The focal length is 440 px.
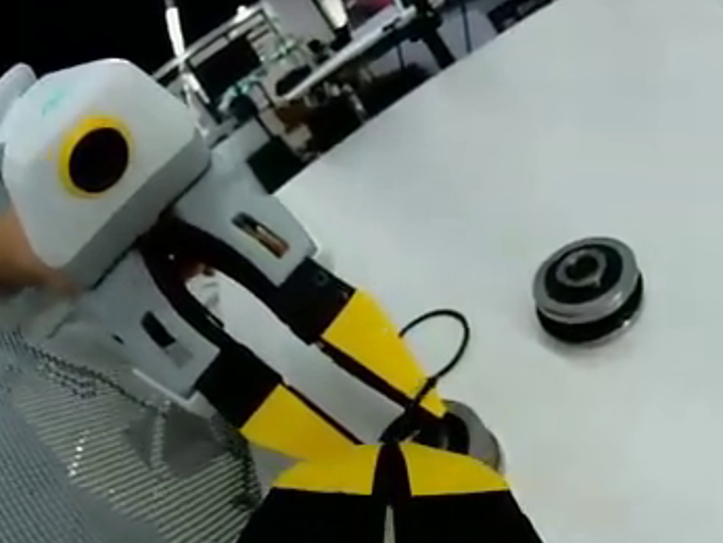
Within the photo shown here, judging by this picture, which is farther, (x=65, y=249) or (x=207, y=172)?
(x=207, y=172)

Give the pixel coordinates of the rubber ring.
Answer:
(439, 316)

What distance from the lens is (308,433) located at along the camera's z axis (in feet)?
0.42

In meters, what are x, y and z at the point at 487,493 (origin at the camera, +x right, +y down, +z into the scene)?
(0.025, 0.046, 0.080)

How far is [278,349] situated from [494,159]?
0.661 ft

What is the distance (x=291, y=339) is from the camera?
27.5 cm

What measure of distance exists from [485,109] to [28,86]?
39.1 centimetres

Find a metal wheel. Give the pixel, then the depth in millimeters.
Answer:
(464,437), 128 millimeters

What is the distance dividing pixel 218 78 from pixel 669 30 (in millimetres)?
3627

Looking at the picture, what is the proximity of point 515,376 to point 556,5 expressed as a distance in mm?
807

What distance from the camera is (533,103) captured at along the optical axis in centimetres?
35.2

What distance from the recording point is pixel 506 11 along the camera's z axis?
1.71 meters

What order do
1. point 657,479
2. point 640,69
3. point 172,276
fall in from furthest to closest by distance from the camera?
point 640,69 → point 172,276 → point 657,479

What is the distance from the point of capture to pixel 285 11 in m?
4.42

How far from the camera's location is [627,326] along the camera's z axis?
0.14m

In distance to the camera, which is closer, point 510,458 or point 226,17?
point 510,458

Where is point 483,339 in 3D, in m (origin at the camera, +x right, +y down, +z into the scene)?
(0.051, 0.030, 0.182)

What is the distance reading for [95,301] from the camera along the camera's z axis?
0.484ft

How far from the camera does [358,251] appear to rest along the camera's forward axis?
0.32 metres
